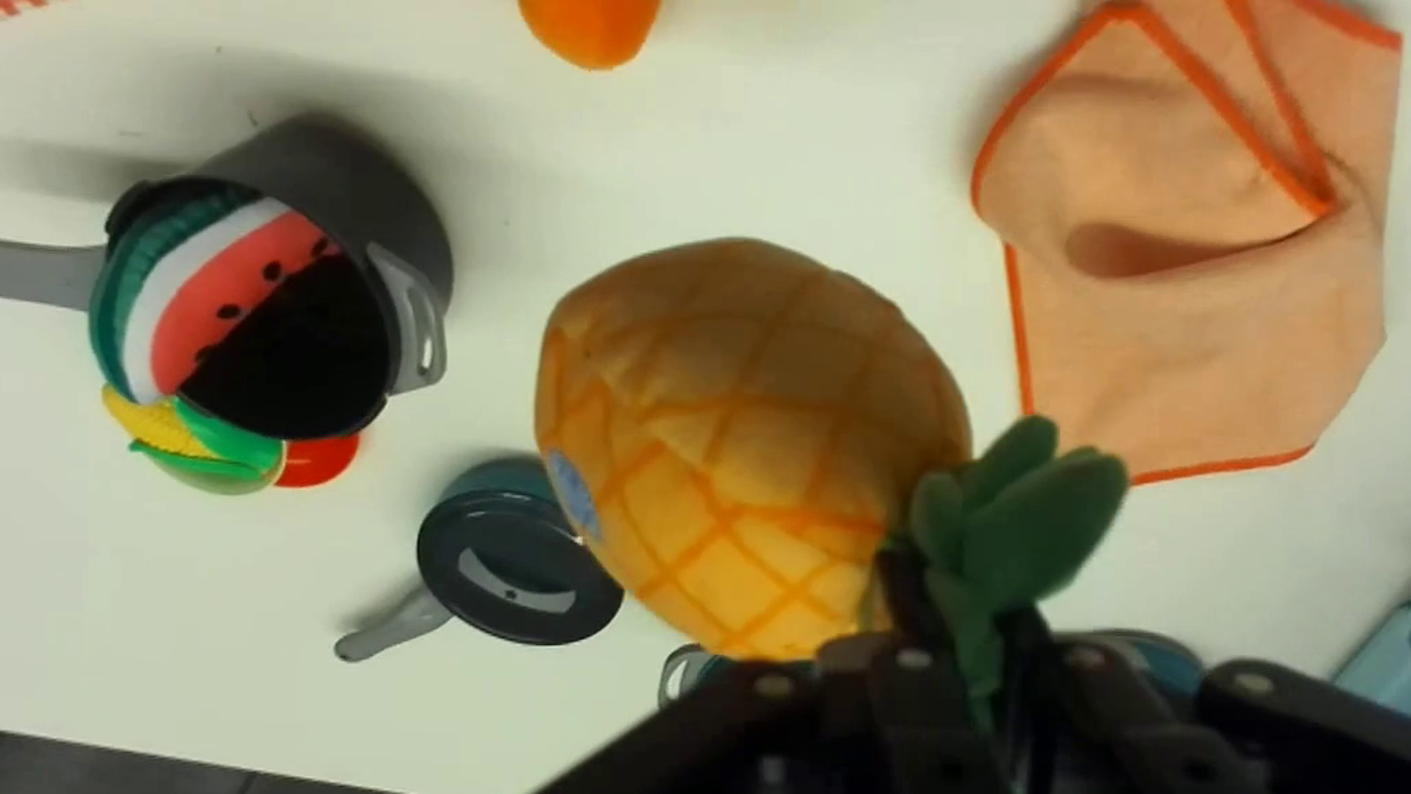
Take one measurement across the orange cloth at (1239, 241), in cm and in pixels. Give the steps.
Actual span ≈ 14.4 cm
Edges: (1005, 241), (1381, 241)
Apparent span = 1381 − 1005 = 376 px
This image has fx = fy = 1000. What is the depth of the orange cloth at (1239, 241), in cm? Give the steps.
Distance from the camera = focal length × actual span / apparent span = 1000 × 14.4 / 376 = 38.3 cm
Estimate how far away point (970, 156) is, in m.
0.41
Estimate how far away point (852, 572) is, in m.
0.17
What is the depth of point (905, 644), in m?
0.13
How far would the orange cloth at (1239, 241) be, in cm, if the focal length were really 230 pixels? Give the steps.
Distance from the camera = focal length × actual span / apparent span = 230 × 14.4 / 376 = 8.8 cm
